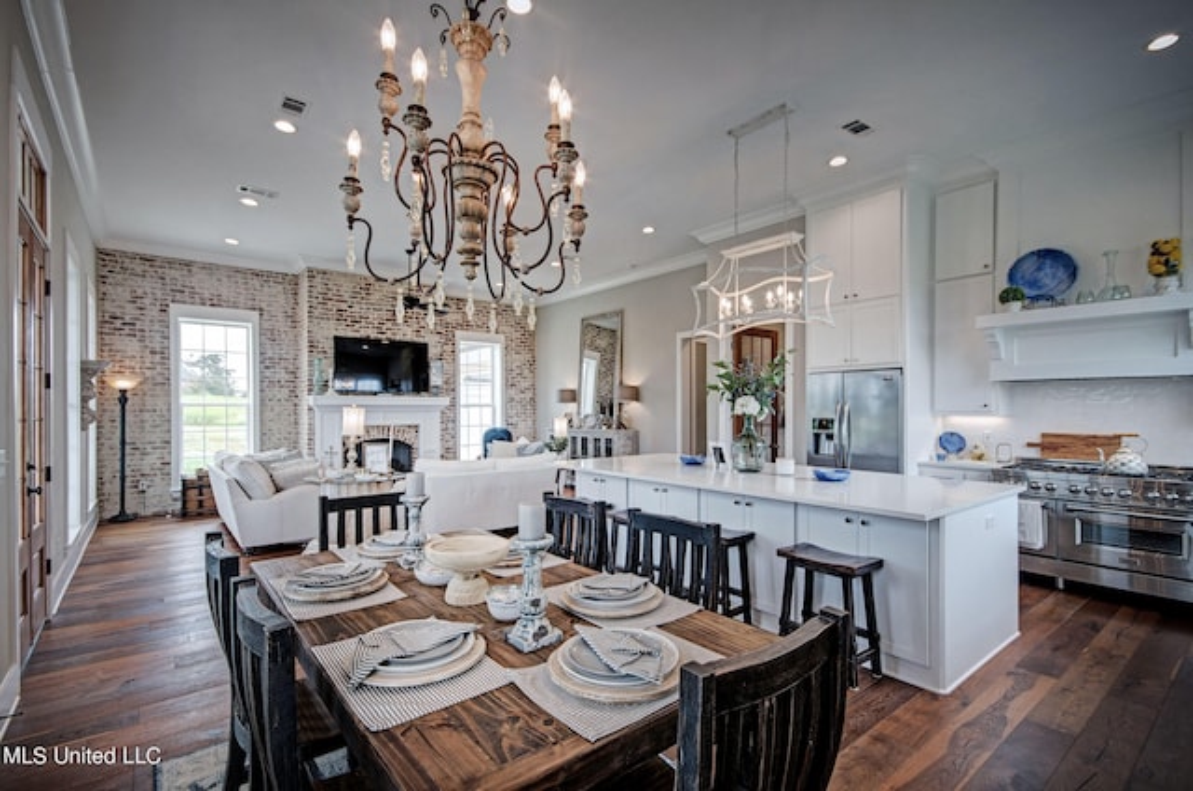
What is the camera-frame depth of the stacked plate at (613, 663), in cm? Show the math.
Opposite edges: (546, 661), (680, 668)
Physical size parallel to the image plane ≈ 28.7 cm
Size in the image = sqrt((680 - 546)^2 + (668 - 661)^2) = 134 px
Focal length ≈ 570 px
Distance from the camera = focal length * physical size / size in the image = 570 * 28.7 / 134 = 122.1 cm
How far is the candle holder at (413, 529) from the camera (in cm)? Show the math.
Opposite edges: (416, 496), (410, 570)
Physical size parallel to the image plane ≈ 27.9 cm
Size in the image = sqrt((416 - 410)^2 + (570 - 496)^2) = 74 px
Distance from the camera = focal length * physical size / size in the image = 570 * 27.9 / 74 = 214.9 cm
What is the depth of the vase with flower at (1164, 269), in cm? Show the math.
Opposite edges: (1164, 238), (1164, 293)
Physical size parallel to the image plane ≈ 36.5 cm
Size in the image = 293 - 238 = 55 px
Distance from the camera = focal length * physical size / size in the image = 570 * 36.5 / 55 = 378.3 cm
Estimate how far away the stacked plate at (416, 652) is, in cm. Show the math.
Opposite edges: (349, 659), (487, 647)
Physical size parallel to the image plane ≈ 31.2 cm
Size in the image = sqrt((487 - 349)^2 + (659 - 647)^2) = 139 px
Distance from the camera = focal length * physical size / size in the image = 570 * 31.2 / 139 = 127.9 cm
